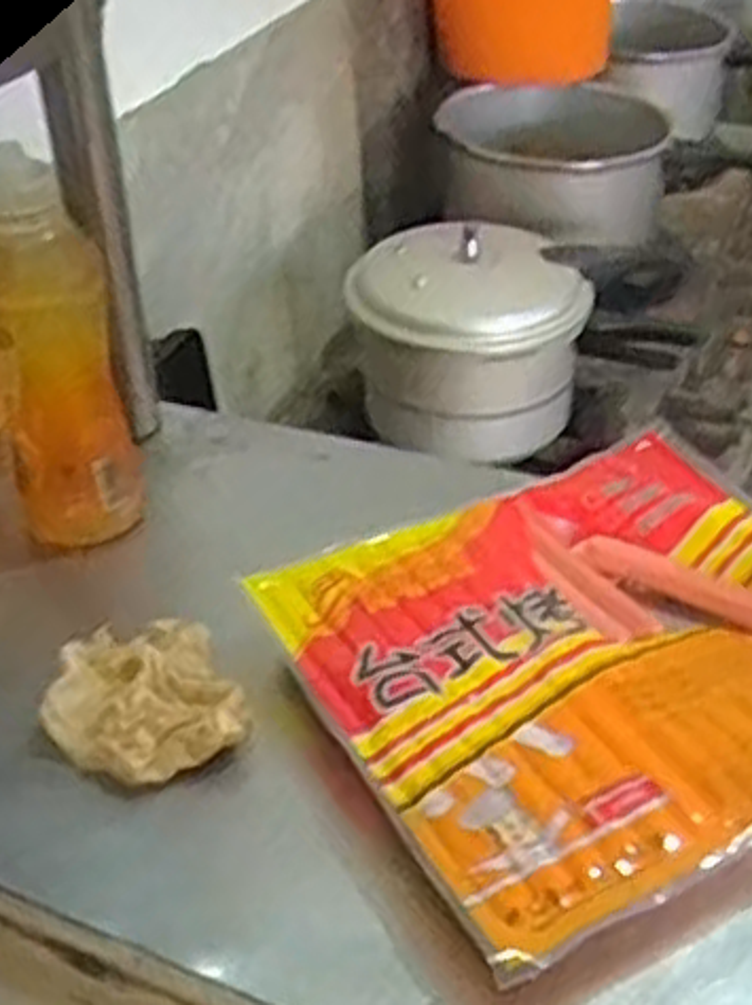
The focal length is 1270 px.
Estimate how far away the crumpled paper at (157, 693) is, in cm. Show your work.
Edges: (38, 713), (249, 714)
Real span ≈ 10.6 cm
Apparent span = √((249 - 38)² + (714 - 713)²) = 211 px
Depth = focal length · real span / apparent span = 1270 · 10.6 / 211 = 63.8 cm
